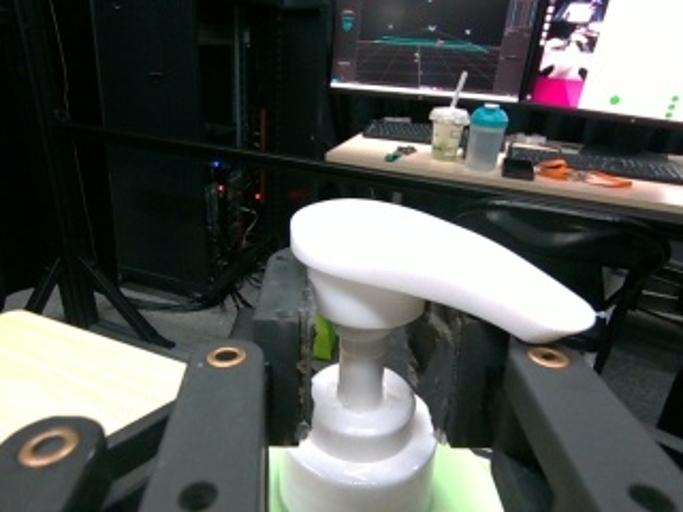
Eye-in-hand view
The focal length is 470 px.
front-most of the spot at [671, 286], the spot at [165, 120]: spot at [165, 120]
the spot at [126, 94] → the spot at [165, 120] length (meters): 0.14
excess range of the spot at [99, 310] relative to the spot at [126, 94] (meters): 0.28
the spot at [515, 208] camera depth (meters): 0.95
est. distance the spot at [515, 208] to the spot at [637, 282] (meters): 0.41
